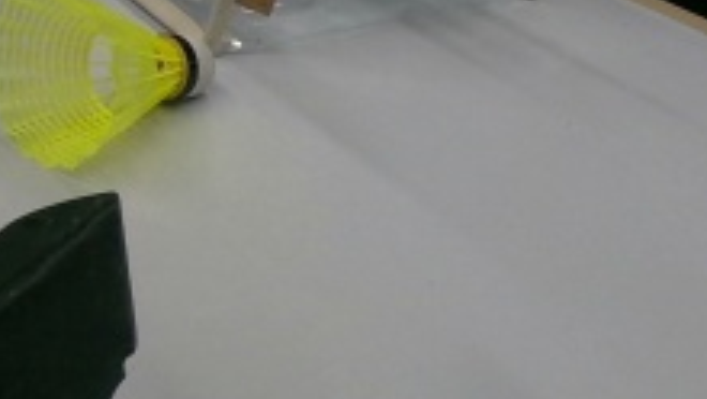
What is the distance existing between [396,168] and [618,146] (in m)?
0.11

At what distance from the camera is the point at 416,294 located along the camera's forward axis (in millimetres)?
226

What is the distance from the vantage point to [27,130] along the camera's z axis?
26.3 centimetres

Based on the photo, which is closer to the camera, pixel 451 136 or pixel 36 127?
pixel 36 127

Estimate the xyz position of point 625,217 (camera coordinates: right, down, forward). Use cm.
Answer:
(11.0, 0.7, 27.5)

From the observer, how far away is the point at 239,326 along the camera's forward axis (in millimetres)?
208

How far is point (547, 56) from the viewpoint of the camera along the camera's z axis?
15.32 inches

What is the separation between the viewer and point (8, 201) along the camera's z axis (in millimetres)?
239

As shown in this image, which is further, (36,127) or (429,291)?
(36,127)

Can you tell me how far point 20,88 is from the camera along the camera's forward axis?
10.31 inches

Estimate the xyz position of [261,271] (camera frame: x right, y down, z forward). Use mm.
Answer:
(-29, 23, 226)

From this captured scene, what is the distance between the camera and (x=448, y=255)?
24.3 cm

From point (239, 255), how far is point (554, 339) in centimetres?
10.4

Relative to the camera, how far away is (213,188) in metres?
0.26

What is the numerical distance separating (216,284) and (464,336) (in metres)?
0.08

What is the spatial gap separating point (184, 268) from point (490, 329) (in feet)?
0.32

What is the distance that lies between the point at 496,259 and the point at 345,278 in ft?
0.18

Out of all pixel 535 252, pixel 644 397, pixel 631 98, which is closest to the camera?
pixel 644 397

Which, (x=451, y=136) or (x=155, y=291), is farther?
(x=451, y=136)

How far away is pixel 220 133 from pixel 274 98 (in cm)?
3.8

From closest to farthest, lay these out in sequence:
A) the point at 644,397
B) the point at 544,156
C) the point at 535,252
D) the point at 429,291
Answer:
the point at 644,397 → the point at 429,291 → the point at 535,252 → the point at 544,156

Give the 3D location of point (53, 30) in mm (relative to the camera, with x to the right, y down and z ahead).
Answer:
(-108, -61, 260)

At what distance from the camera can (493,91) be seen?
0.35 metres
